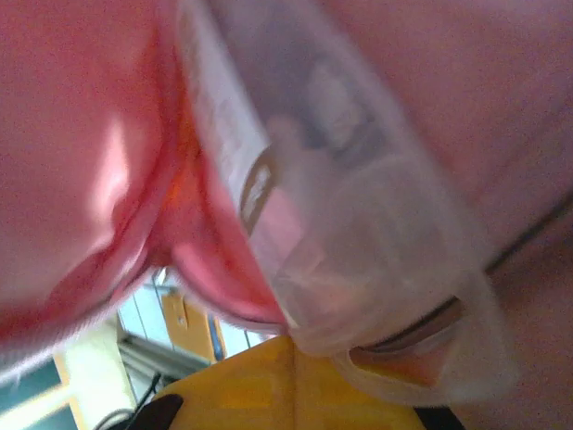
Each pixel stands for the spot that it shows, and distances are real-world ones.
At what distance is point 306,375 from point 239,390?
0.045ft

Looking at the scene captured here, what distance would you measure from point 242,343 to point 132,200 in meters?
0.31

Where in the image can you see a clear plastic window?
(358, 187)

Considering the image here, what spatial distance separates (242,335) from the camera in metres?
0.39

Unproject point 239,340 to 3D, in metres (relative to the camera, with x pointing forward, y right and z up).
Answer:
(0.394, -0.051, -0.136)

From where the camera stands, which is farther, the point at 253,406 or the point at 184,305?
the point at 184,305

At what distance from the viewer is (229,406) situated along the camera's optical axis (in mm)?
64

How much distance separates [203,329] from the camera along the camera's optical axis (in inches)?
16.76

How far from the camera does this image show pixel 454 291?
0.08 meters

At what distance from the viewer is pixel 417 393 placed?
0.06 metres

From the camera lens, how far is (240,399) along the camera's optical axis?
2.72 inches

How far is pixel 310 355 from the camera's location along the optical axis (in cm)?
7.9

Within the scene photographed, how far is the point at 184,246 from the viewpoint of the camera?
0.401ft

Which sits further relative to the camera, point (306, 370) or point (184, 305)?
point (184, 305)

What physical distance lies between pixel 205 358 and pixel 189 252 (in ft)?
1.23

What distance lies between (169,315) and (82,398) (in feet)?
1.28

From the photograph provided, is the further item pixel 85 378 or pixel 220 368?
pixel 85 378

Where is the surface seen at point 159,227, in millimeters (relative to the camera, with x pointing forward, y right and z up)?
(122, -43, -4)
